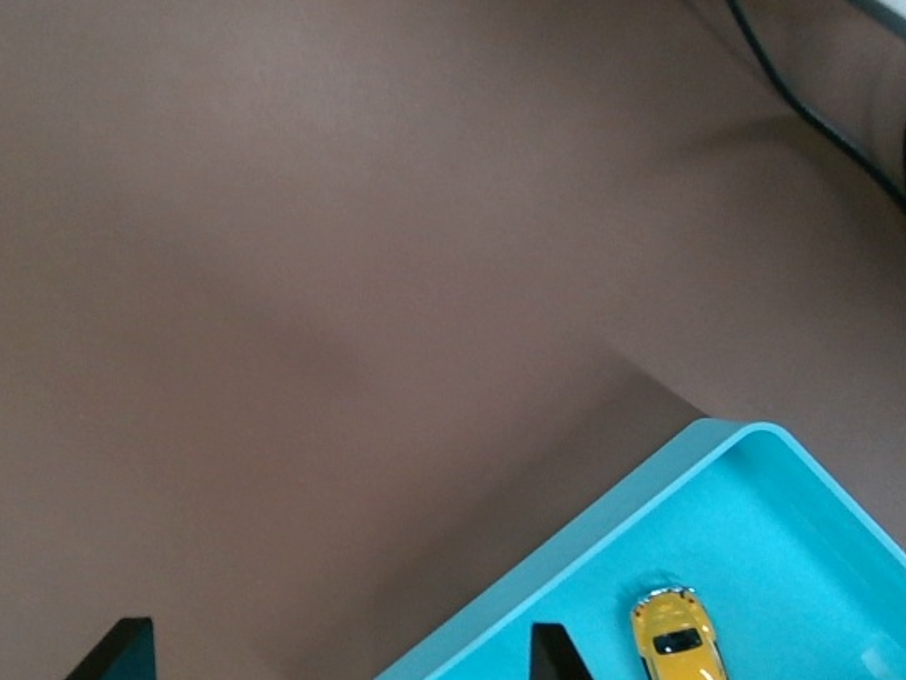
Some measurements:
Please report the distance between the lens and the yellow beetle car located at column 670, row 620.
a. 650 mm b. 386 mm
b
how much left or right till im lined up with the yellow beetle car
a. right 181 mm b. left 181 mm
a
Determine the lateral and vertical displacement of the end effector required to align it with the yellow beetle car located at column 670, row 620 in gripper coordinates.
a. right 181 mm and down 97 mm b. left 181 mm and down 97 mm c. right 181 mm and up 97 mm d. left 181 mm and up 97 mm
a
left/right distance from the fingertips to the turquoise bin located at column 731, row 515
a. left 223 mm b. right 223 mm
b
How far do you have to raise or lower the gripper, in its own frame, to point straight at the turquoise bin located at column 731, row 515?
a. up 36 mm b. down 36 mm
b
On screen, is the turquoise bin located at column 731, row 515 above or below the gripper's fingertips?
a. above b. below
a
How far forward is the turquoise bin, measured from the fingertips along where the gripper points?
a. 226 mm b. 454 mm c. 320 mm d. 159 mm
a
